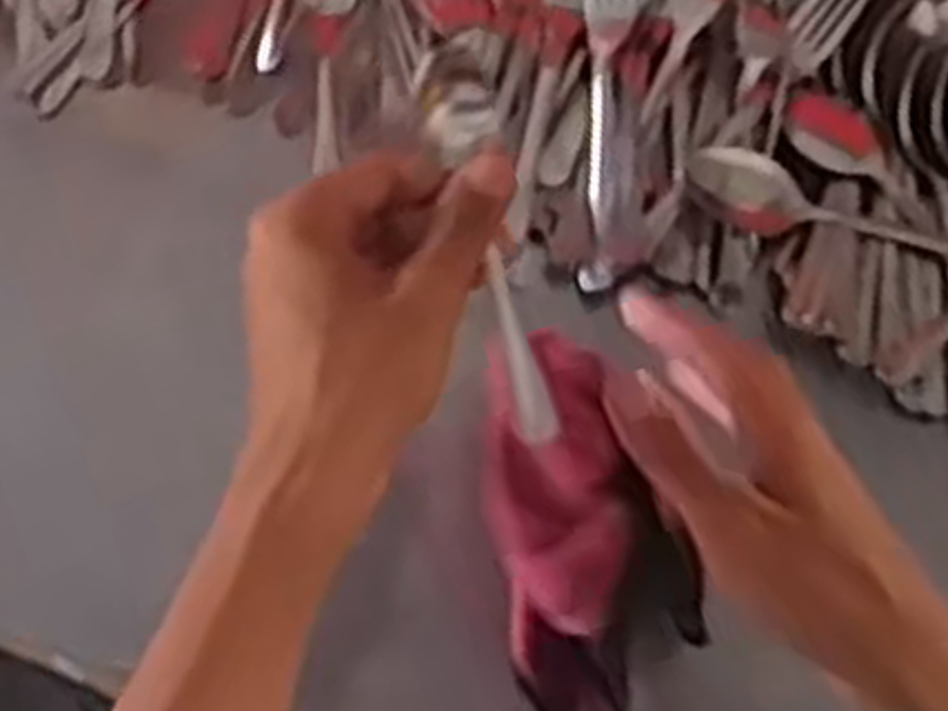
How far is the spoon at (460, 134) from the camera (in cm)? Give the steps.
Opposite edges: (440, 53), (548, 447)
True size parallel to the image plane ≈ 13.6 cm
Apparent size = √((548 − 440)² + (447 − 53)²) = 409 px
Focal length ≈ 1660 px
Depth = focal length × true size ÷ apparent size = 1660 × 13.6 ÷ 409 = 55.2 cm
